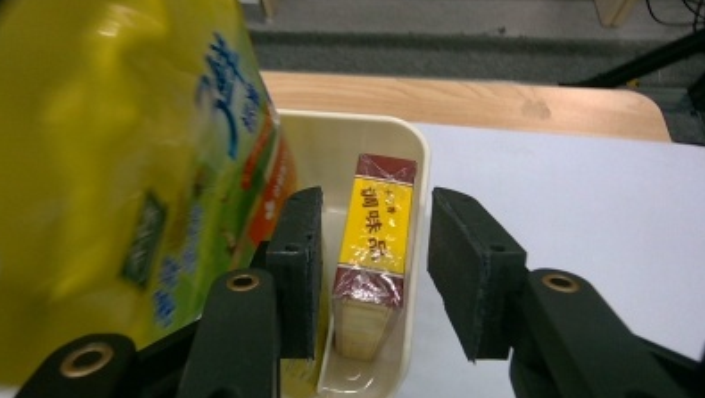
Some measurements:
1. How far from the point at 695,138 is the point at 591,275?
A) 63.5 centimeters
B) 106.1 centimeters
B
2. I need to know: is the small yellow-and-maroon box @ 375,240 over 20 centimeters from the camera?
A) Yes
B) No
B
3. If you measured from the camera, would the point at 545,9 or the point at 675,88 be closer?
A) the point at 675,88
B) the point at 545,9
A
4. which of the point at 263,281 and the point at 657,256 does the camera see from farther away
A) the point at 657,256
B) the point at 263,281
A
